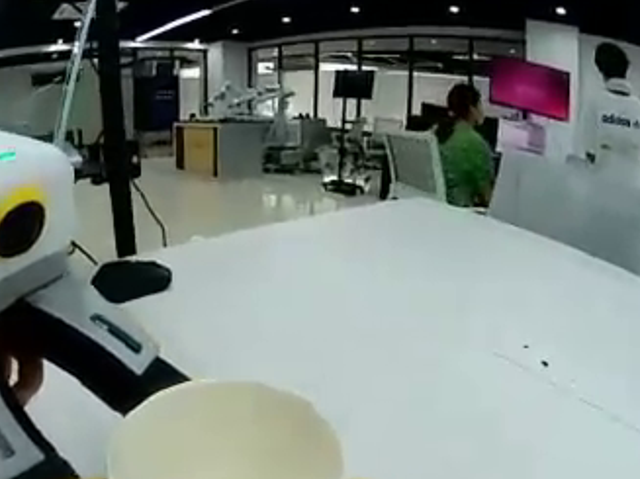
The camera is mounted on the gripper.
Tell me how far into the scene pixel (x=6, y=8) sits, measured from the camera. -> 137 inches.
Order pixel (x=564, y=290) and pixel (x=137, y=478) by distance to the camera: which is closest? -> Pixel (x=137, y=478), by the look of it.
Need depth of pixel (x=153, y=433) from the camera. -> The depth is 4 inches.
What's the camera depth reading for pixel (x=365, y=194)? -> Close to 182 inches.
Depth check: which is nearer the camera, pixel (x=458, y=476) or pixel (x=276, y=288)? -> Pixel (x=458, y=476), I think.
